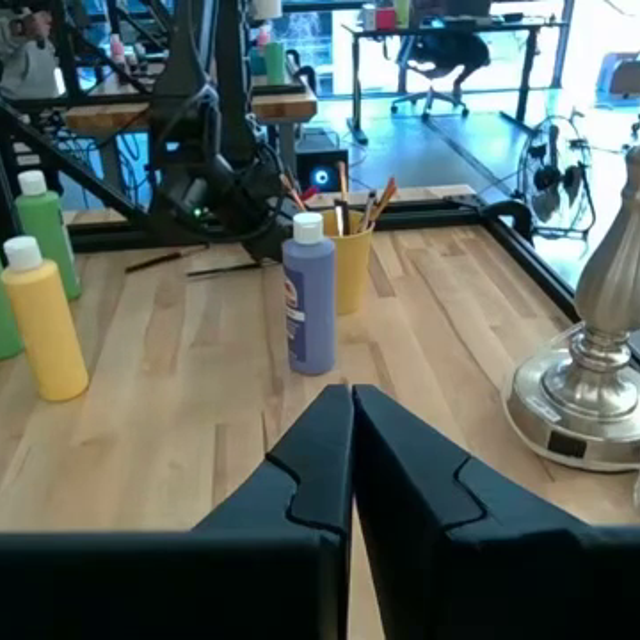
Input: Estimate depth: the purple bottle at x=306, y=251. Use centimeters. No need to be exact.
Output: 53 centimeters
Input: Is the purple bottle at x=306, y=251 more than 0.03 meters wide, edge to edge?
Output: Yes
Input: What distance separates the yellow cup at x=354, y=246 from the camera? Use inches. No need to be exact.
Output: 25 inches
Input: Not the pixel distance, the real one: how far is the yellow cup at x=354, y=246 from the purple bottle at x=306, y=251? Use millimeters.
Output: 127 millimeters
